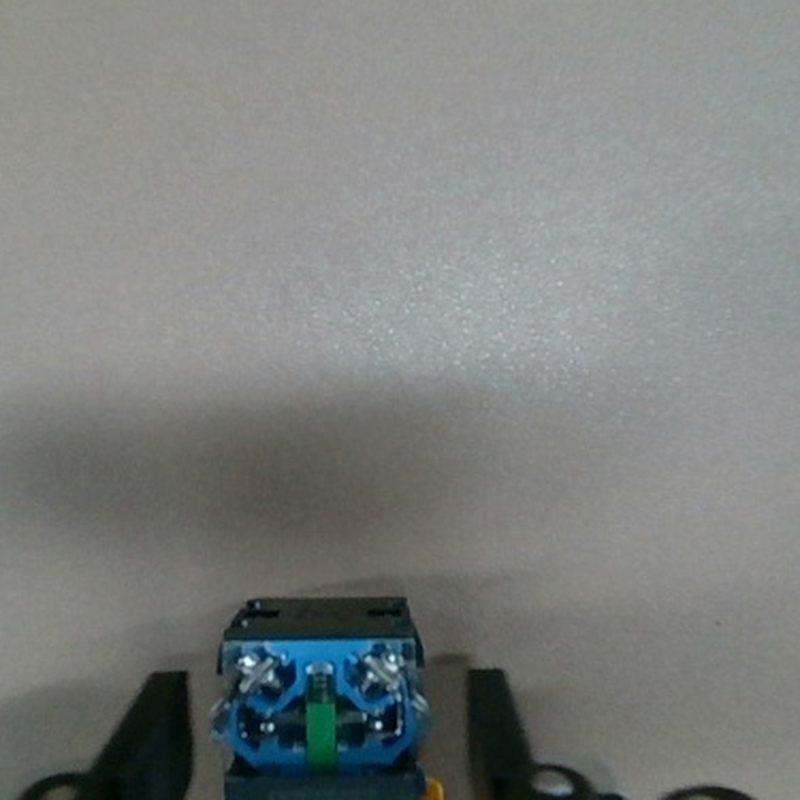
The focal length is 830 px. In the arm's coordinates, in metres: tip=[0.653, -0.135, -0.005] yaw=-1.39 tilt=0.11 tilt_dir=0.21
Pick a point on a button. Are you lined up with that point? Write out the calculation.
Button: pixel (316, 737)
Spot straight below the gripper: (326, 709)
Gap right in the picture ≈ 0.000 m
Gap up in the picture ≈ 0.008 m, ignoring height (the point only appears below the landing spot because of the viewpoint)
Picture right, in the arm's axes = (cos(yaw), sin(yaw)) = (cos(-1.39), sin(-1.39)) = (0.180, -0.984)
Picture up, in the arm's axes = (-sin(yaw), cos(yaw)) = (0.984, 0.180)
Move = gap right × picture right + gap up × picture up = 0.000 × (0.180, -0.984) + 0.008 × (0.984, 0.180) = (0.008, 0.001) m
New position = tip + move = (0.653, -0.135) + (0.008, 0.001) = (0.661, -0.134) m
Length of the move = √(0.008² + 0.001²) = 0.008 m
Lined up (within 0.02 m)? 0.008 < 0.02, so yes
